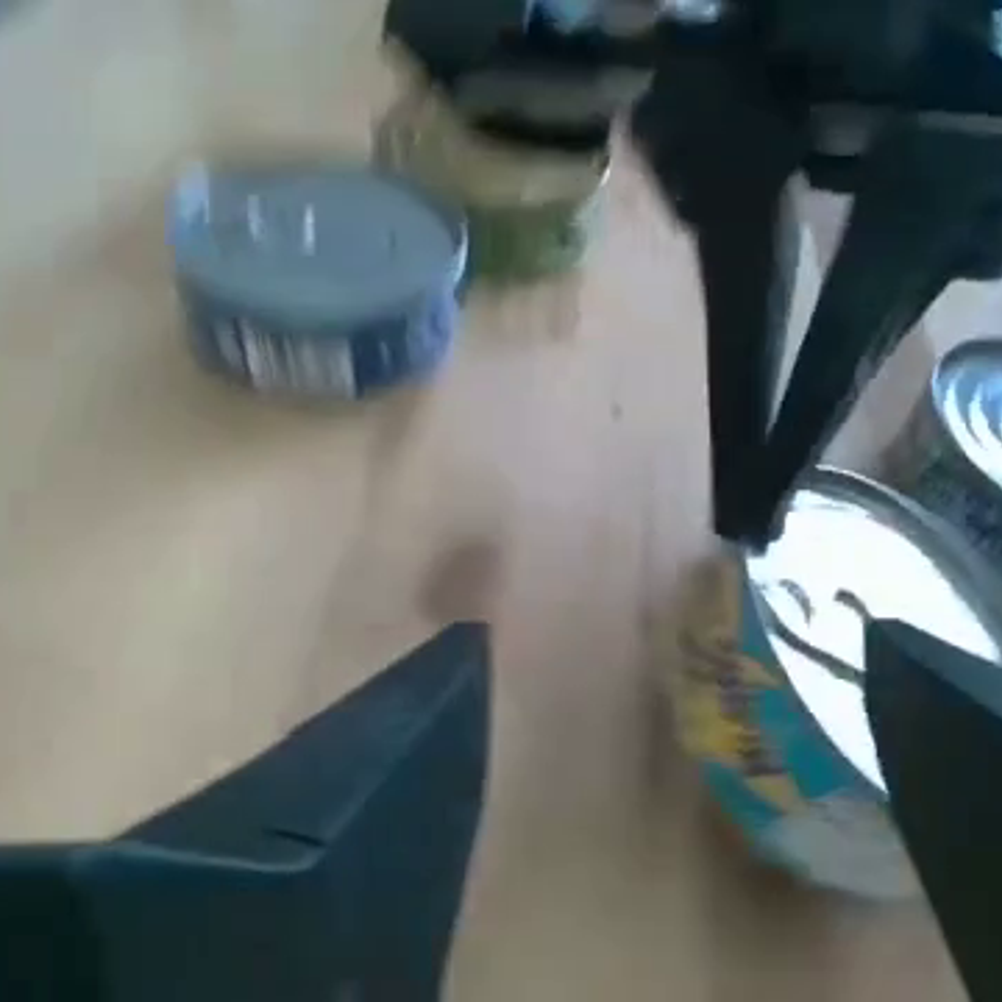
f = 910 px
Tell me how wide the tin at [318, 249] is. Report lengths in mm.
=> 76 millimeters
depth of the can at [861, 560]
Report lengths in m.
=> 0.184 meters
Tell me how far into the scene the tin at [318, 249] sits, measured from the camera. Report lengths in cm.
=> 26.1 centimeters
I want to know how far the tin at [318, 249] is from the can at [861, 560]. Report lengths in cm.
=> 17.7 centimeters
